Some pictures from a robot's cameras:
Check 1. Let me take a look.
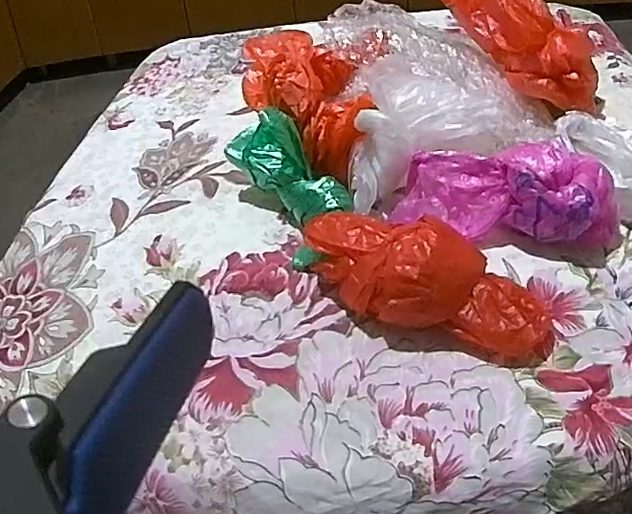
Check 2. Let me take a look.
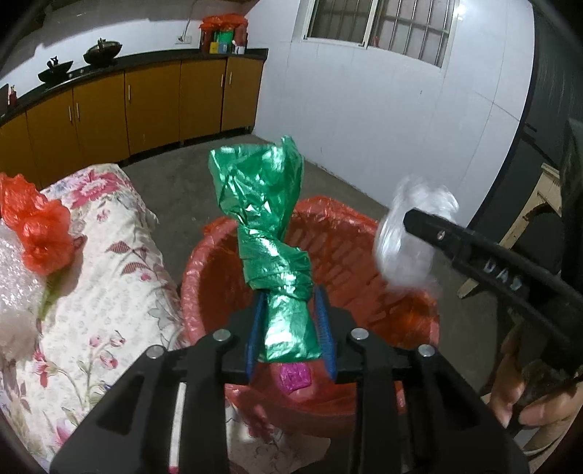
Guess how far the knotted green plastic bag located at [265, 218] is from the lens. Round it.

12 cm

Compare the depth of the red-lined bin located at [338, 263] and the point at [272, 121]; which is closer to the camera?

the red-lined bin located at [338, 263]

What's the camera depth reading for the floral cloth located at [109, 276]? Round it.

17 cm

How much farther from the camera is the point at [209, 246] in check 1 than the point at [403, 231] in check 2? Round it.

24 cm

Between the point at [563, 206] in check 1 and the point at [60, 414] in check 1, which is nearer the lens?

the point at [60, 414] in check 1

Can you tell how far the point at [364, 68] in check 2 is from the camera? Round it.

105 cm

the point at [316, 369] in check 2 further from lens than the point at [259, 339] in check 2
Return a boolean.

true

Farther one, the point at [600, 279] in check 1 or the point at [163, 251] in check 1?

the point at [163, 251] in check 1

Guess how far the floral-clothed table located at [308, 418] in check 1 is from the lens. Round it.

29 cm

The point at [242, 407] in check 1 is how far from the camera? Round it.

30 cm

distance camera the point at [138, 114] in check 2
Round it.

109 cm

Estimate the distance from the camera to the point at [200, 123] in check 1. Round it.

54 cm

